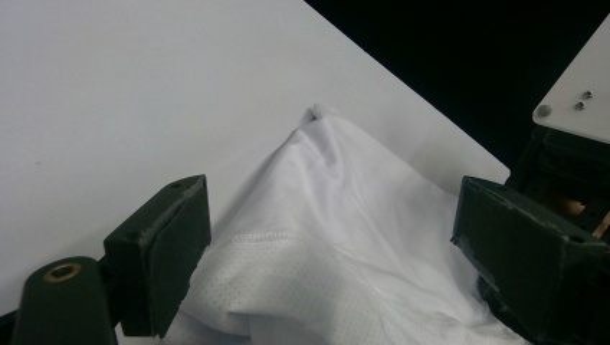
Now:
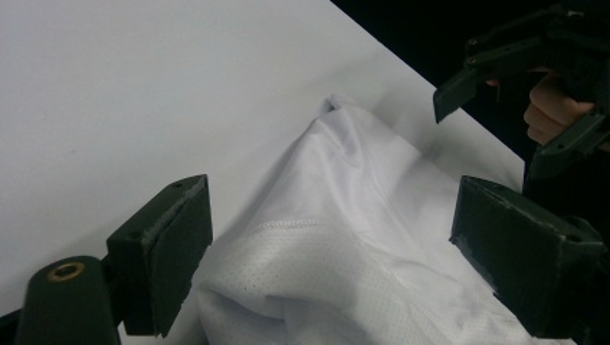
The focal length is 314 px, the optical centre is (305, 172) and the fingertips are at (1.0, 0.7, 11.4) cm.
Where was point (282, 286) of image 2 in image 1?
[244, 302]
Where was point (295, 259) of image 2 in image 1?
[261, 273]
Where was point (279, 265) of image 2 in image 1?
[243, 280]
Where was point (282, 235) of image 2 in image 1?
[250, 248]
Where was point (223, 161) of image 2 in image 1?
[206, 168]
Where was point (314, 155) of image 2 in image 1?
[291, 166]
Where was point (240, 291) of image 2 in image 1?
[201, 307]
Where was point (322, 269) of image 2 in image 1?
[289, 284]
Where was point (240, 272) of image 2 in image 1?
[202, 288]
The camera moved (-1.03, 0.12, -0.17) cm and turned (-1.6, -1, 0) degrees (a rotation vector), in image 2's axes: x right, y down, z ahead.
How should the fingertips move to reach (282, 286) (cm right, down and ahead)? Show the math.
In image 1: (244, 302)
Lens distortion: small
Without the rotation = (244, 302) rotated by (1.6, 1, 0) degrees = (250, 291)
Shift in x = 250 − 282 = -32 px
Pixels from centre = 250 − 305 = -55 px
Depth = (focal length × move right − pixels from centre × move ahead) / shift = (314 × (-1.03) − (-55) × (-0.17)) / (-32) = (-323.42 − 9.35) / (-32) = -332.77 / (-32) = 10.4 cm
Right of the camera = (x − centre x) × depth / focal length = (282 − 305) × 10.4 / 314 = -0.8 cm
Down from the camera = (y − centre y) × depth / focal length = (286 − 172) × 10.4 / 314 = 3.8 cm
From the fingertips = (right, down, depth) − fingertips = (-0.8, 3.8, 10.4) − (1.0, 0.7, 11.4) = (-1.8, 3.1, -1.0) cm
Between the fingers? no
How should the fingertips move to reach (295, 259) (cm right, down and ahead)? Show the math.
In image 1: (261, 273)
Lens distortion: small
Without the rotation = (261, 273) rotated by (1.6, 1, 0) degrees = (267, 263)
Shift in x = 267 − 295 = -28 px
Pixels from centre = 267 − 305 = -38 px
Depth = (focal length × move right − pixels from centre × move ahead) / shift = (314 × (-1.03) − (-38) × (-0.17)) / (-28) = (-323.42 − 6.46) / (-28) = -329.88 / (-28) = 11.8 cm
Right of the camera = (x − centre x) × depth / focal length = (295 − 305) × 11.8 / 314 = -0.4 cm
Down from the camera = (y − centre y) × depth / focal length = (259 − 172) × 11.8 / 314 = 3.3 cm
From the fingertips = (right, down, depth) − fingertips = (-0.4, 3.3, 11.8) − (1.0, 0.7, 11.4) = (-1.4, 2.6, 0.4) cm
Between the fingers? no
